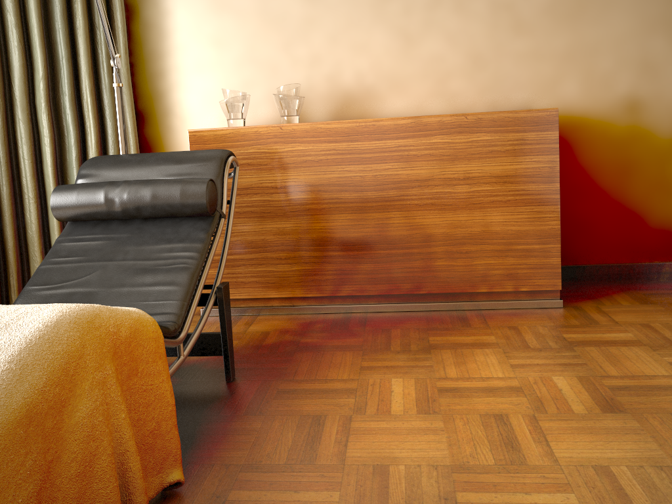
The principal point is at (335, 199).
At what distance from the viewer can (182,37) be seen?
3.10 m

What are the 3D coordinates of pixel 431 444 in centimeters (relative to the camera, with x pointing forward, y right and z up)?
(152, 25, -64)

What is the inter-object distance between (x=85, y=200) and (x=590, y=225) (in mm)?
2397

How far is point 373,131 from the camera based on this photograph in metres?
2.62

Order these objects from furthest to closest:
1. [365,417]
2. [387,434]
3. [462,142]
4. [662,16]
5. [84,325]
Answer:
[662,16]
[462,142]
[365,417]
[387,434]
[84,325]

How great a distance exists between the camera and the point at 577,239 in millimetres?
3006

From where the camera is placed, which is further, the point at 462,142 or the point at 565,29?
the point at 565,29

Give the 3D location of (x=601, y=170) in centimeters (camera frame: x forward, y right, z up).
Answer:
(296, 136, 15)

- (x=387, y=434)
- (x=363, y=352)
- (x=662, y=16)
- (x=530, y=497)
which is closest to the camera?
(x=530, y=497)

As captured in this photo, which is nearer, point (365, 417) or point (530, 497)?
point (530, 497)

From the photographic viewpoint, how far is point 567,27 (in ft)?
9.53

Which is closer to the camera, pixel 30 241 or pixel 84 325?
pixel 84 325

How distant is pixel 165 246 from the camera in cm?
192

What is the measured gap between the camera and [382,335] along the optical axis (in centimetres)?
238

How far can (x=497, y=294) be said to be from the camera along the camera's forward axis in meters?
2.67

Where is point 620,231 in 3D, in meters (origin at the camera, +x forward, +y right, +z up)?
(2.98, 1.46, -0.17)

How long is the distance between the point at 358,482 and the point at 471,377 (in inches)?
27.2

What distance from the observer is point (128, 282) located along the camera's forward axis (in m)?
1.80

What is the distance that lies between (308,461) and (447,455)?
354mm

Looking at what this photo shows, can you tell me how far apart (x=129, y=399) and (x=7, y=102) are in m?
2.02

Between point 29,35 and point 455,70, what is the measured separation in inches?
81.1

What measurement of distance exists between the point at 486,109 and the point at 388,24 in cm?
67

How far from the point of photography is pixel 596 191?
2.97 metres
